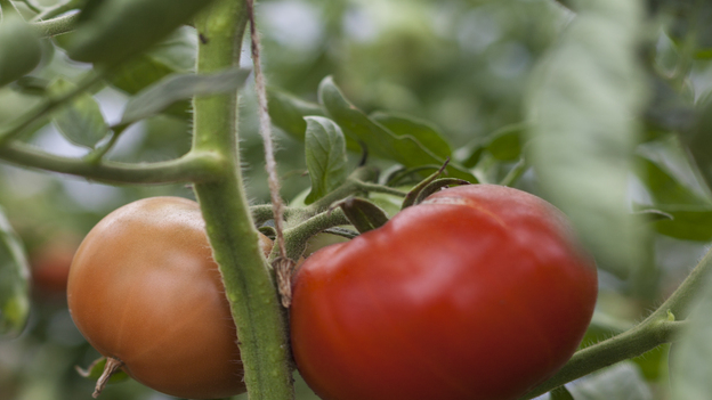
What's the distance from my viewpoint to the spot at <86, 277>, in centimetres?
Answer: ~35.0cm
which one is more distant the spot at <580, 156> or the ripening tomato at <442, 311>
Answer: the ripening tomato at <442, 311>
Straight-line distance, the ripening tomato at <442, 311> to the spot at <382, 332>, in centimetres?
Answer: ~1.7cm
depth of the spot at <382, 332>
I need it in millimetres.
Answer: ~295mm
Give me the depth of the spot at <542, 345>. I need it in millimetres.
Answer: ~293mm
